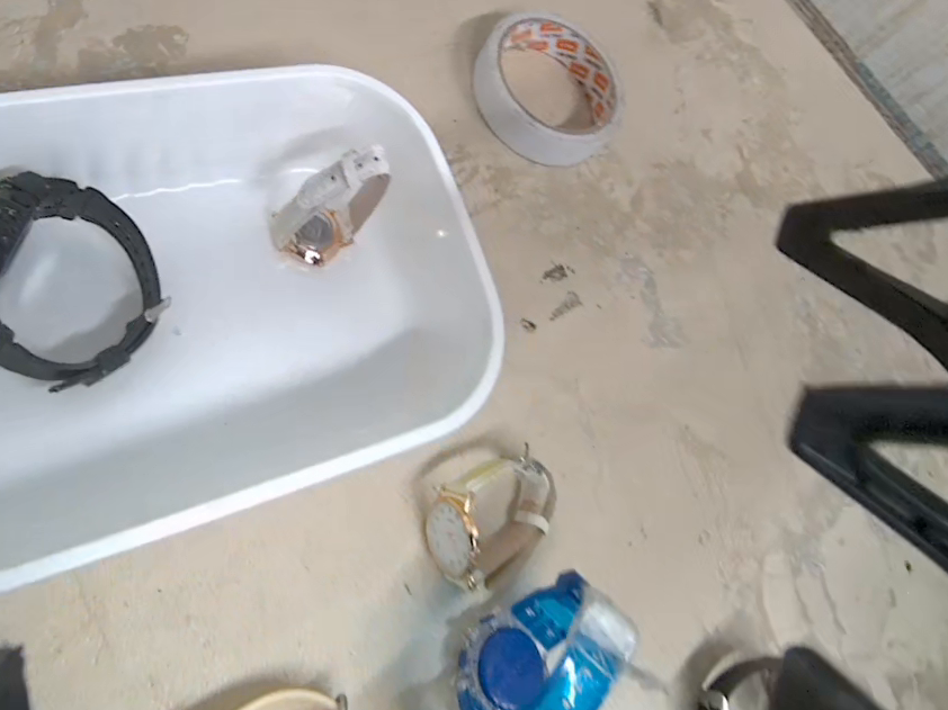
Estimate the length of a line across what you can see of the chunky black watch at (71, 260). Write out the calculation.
Physical size ≈ 7.3 cm
Endpoints: (6, 368), (108, 199)
Size in the image = √((108 − 6)² + (368 − 199)²) = 197 px
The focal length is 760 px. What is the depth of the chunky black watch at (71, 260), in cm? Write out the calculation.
Depth = focal length × physical size ÷ size in the image = 760 × 7.3 ÷ 197 = 28.2 cm
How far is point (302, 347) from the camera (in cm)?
34.4
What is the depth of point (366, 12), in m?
0.444
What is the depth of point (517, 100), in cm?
45.5
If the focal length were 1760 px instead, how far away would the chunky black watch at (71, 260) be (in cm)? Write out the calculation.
Depth = focal length × physical size ÷ size in the image = 1760 × 7.3 ÷ 197 = 65.2 cm
